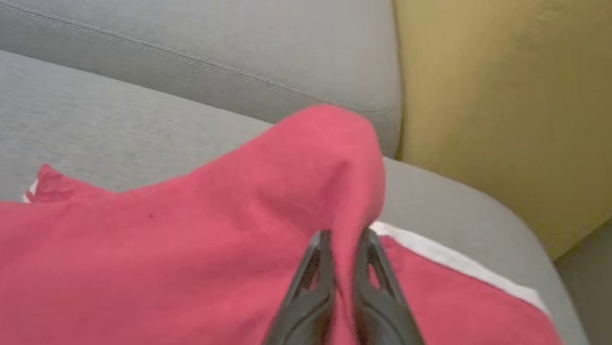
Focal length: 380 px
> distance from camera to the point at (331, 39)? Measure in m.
0.568 m
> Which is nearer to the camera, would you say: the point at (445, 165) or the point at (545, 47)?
The point at (545, 47)
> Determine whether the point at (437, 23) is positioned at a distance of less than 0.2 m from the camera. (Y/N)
N
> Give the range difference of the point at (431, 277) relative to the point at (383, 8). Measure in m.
-0.533 m
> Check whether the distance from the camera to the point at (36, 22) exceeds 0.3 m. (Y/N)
Y
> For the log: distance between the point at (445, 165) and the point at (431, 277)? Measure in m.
0.282 m
